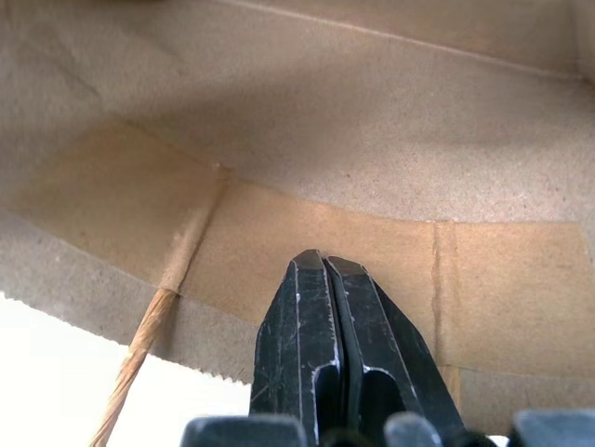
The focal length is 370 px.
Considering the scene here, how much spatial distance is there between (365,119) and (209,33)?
0.070 meters

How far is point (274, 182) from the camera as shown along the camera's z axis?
12.3cm

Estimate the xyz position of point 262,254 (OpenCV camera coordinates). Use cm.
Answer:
(-0.9, 0.9, 11.1)

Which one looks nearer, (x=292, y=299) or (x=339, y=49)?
(x=292, y=299)

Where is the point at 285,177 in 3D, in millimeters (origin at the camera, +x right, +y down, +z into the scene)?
(-2, -15, 124)

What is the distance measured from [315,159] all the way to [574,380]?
93mm

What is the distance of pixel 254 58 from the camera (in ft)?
0.460

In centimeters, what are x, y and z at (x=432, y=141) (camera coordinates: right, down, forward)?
(4.9, -2.9, 12.8)

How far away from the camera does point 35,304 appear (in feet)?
0.325

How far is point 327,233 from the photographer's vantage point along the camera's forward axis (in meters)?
0.115

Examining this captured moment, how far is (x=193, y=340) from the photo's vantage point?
0.320ft

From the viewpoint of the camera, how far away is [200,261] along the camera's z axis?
0.347 feet

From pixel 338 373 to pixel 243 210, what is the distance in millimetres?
68

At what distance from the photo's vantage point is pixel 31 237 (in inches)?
4.05

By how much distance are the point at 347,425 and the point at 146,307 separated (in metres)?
0.061

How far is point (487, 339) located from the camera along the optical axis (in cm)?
9.5

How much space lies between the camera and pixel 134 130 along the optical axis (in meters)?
0.128

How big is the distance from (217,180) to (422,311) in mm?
75

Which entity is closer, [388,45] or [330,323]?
[330,323]

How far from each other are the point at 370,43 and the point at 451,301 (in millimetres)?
101

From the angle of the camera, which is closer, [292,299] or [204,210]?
[292,299]
